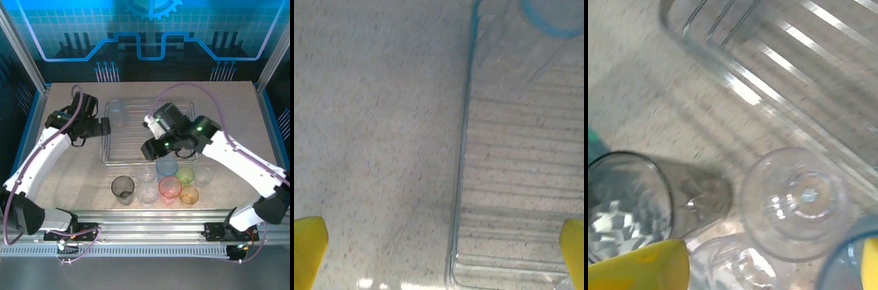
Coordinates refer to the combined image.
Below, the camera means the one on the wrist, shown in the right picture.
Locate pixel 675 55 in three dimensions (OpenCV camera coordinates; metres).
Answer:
(-0.066, -0.103, 0.399)

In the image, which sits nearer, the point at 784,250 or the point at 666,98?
the point at 784,250

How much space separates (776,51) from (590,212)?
22.8 cm

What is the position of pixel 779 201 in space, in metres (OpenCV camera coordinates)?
(0.046, 0.057, 0.341)

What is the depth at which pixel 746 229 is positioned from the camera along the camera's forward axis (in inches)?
13.85

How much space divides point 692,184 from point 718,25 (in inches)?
7.57

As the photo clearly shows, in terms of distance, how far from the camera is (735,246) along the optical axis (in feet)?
1.165

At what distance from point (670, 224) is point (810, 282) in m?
0.167

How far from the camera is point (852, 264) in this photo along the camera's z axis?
7.48 inches

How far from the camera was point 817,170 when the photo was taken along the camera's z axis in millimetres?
329

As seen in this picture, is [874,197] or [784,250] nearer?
[874,197]

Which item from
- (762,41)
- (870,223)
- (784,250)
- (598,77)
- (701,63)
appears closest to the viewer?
(870,223)

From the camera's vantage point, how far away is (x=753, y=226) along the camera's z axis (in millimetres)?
349

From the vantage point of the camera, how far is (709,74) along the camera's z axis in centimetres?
38.0

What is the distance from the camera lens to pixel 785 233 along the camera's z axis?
1.104 ft

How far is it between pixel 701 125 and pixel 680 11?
139 mm

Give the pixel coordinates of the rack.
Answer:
(676,12)

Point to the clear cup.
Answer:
(794, 200)

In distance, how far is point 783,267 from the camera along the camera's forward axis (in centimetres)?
33.5
